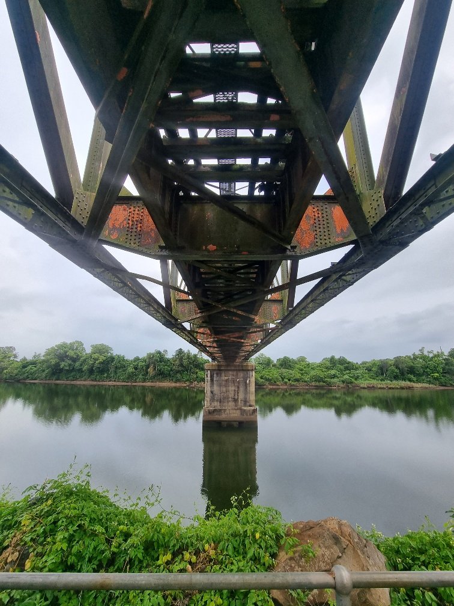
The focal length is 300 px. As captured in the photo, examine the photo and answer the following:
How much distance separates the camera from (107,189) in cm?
246

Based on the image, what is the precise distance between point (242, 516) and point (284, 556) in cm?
117

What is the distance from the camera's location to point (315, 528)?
4777mm

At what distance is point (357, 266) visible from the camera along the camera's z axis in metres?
4.01

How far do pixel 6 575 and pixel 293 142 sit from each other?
3611mm

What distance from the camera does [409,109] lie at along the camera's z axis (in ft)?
7.22

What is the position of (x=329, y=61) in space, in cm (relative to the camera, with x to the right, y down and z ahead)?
(67, -157, 195)

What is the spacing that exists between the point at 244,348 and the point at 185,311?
259 inches

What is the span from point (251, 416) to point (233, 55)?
21.1 meters

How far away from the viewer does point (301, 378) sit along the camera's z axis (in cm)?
5347

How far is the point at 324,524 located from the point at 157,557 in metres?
2.69

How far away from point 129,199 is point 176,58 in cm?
283

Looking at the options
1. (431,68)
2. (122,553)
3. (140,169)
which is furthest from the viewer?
(122,553)

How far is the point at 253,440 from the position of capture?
18188mm

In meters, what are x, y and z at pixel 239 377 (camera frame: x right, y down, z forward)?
(0.94, 5.40, 21.84)

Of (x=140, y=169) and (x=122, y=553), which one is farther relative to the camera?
(x=122, y=553)

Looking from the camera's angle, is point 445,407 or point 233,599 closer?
point 233,599

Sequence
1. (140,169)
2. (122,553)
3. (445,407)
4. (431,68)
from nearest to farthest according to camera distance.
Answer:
(431,68) < (140,169) < (122,553) < (445,407)

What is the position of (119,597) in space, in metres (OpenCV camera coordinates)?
(-1.31, 3.58, 3.65)

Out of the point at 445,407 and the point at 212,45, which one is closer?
the point at 212,45

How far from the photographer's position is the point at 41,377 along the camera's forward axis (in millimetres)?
59062

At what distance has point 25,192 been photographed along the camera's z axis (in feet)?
7.88

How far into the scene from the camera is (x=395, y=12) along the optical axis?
1.47 m
